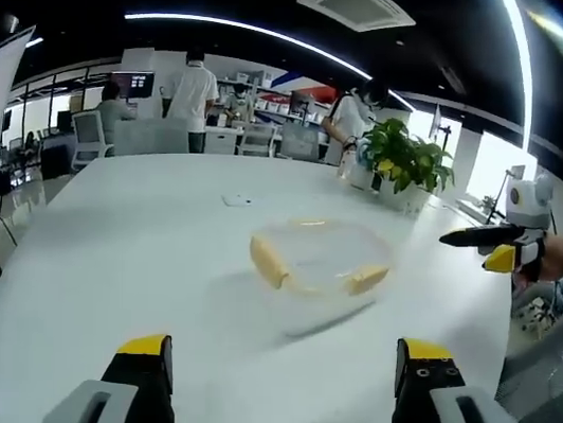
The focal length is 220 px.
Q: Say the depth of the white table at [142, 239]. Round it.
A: I'd say 0.30 m.
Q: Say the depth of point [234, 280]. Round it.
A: I'd say 0.27 m.
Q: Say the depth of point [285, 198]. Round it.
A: I'd say 0.59 m.
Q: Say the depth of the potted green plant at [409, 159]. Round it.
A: I'd say 0.67 m.
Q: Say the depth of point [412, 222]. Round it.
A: I'd say 0.69 m.
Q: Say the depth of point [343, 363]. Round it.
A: I'd say 0.18 m.
